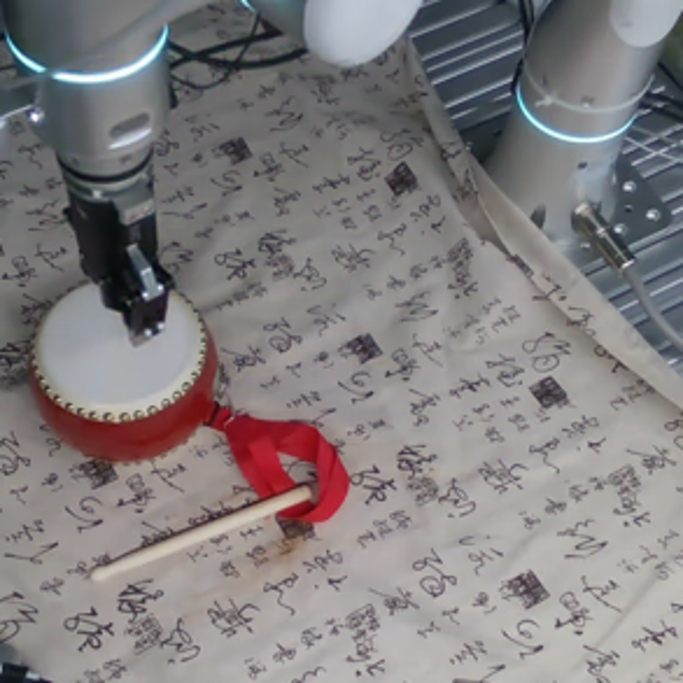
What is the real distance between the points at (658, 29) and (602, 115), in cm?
10.5
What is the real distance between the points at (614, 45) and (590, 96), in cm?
6.6
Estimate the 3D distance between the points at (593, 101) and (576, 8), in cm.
10.0
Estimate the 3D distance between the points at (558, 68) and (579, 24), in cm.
5.5
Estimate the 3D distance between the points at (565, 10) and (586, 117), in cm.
11.4
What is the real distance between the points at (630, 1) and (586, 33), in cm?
6.7
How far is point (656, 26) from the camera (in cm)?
95.5
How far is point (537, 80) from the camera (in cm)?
105.2
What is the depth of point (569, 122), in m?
1.060
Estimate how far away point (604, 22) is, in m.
0.948
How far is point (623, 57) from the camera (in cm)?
97.9
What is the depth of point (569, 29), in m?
0.981
